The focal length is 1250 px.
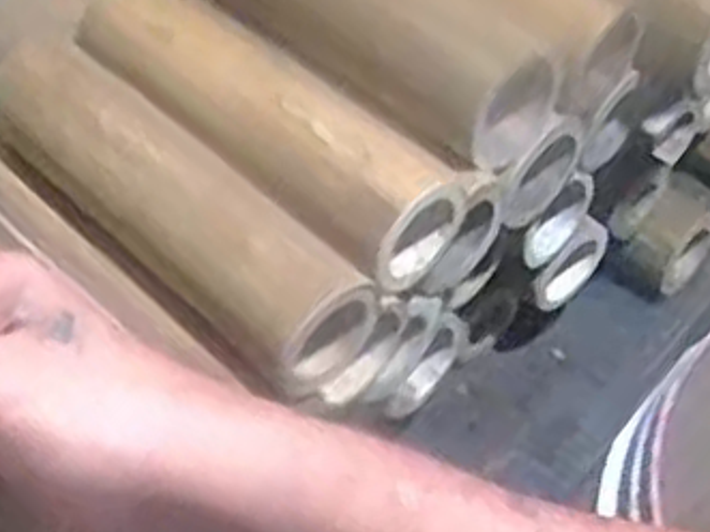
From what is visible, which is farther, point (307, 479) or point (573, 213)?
point (573, 213)

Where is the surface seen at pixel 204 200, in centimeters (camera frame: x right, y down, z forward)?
(-5.4, -2.3, 44.1)

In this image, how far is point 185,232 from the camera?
0.441 meters

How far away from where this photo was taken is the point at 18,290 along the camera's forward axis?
34.7 cm

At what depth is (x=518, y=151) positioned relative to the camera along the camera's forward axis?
1.738ft

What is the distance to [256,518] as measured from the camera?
346 mm

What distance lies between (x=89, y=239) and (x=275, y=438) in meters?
0.163

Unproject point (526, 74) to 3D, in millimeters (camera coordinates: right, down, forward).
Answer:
(68, -76, 504)

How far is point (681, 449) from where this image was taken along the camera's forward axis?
91.2 centimetres

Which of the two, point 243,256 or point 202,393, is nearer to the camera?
point 202,393

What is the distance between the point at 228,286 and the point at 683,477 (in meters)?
0.595

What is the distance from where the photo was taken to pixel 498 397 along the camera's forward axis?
68.5 cm

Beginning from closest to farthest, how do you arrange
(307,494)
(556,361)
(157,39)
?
(307,494) → (157,39) → (556,361)

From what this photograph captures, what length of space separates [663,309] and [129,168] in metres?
0.378

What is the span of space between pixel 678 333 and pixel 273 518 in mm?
434

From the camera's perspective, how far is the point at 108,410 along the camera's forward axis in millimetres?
332

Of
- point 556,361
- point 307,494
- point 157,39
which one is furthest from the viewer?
point 556,361

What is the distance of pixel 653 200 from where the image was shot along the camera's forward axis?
0.689m

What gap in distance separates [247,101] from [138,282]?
0.082 m

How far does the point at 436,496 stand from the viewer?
35.1 centimetres

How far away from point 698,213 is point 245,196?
0.363m

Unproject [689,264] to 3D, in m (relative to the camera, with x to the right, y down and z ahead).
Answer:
(0.186, -0.001, 0.720)

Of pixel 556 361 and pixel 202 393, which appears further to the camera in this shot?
pixel 556 361
